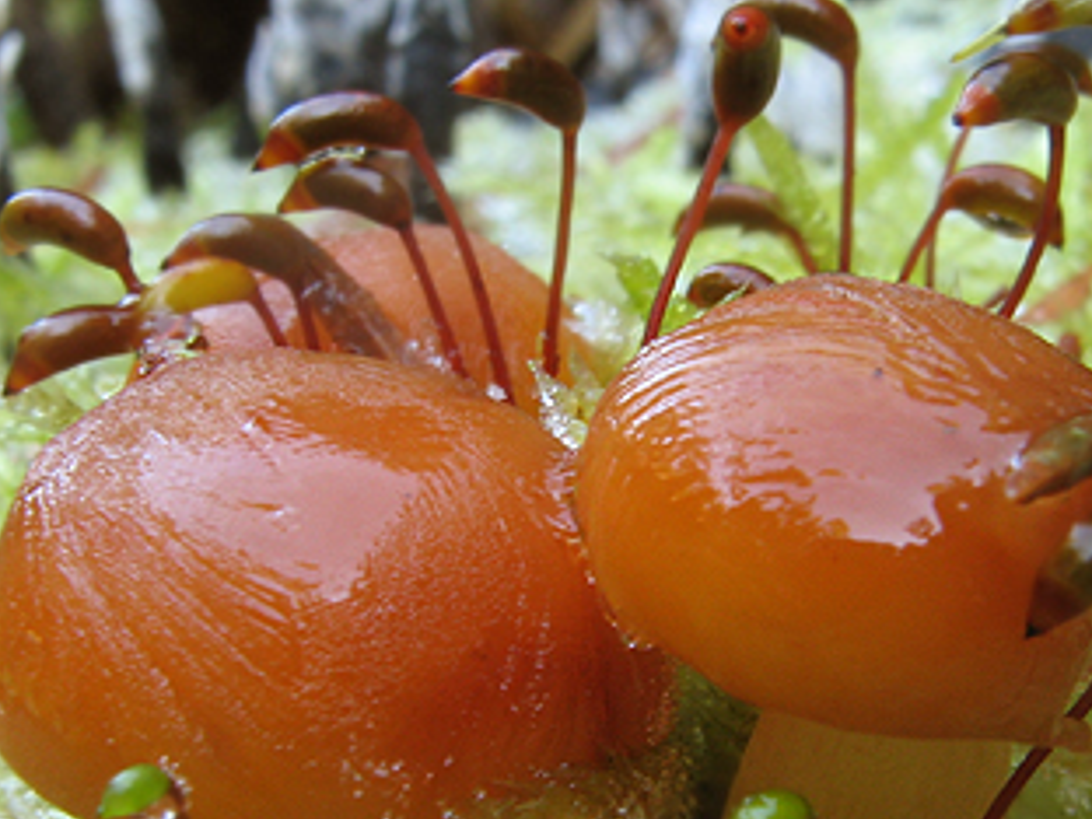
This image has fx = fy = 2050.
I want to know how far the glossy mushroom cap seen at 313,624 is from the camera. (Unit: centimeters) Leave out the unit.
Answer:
5.2
